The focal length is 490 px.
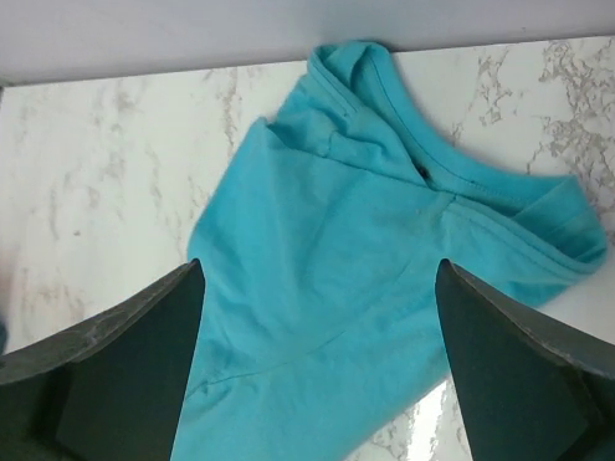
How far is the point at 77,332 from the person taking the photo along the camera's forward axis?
0.09 metres

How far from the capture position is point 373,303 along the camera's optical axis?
0.29 meters

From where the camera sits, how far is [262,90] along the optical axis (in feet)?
1.26

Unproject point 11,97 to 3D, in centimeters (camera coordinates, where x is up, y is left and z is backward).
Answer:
(18.6, 41.2, -67.8)

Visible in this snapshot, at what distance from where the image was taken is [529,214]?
24.2 cm

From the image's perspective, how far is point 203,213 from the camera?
1.207ft

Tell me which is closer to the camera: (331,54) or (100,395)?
(100,395)

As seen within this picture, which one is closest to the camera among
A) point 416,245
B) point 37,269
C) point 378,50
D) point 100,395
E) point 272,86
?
point 100,395

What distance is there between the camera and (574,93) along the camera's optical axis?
245 millimetres

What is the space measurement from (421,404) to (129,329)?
0.715 feet

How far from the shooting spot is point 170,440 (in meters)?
0.12

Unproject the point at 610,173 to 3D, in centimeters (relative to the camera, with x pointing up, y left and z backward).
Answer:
(2.8, -14.9, -23.1)

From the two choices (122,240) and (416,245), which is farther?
(122,240)

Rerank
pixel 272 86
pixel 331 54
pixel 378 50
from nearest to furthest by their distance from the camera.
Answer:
1. pixel 378 50
2. pixel 331 54
3. pixel 272 86

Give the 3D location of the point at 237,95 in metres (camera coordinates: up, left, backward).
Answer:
(0.113, 0.057, -0.400)

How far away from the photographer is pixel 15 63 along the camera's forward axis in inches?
23.21

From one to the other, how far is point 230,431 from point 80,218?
0.970 feet

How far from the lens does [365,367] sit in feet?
0.94

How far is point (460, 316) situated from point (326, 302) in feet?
0.61

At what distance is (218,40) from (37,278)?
357 millimetres

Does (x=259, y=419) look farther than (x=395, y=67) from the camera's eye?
Yes

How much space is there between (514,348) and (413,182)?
0.662 ft
